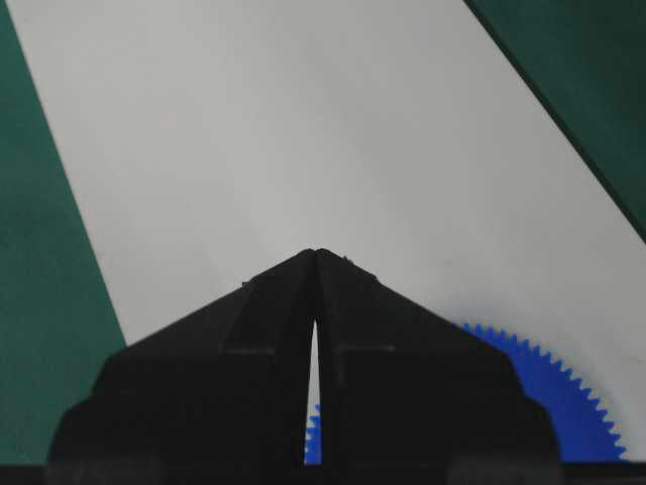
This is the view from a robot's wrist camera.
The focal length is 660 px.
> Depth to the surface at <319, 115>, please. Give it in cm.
33.1 cm
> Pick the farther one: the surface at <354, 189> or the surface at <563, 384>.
The surface at <354, 189>
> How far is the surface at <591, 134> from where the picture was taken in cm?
32.0 cm
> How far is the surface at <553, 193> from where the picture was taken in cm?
29.9 cm
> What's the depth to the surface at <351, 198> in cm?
31.2 cm
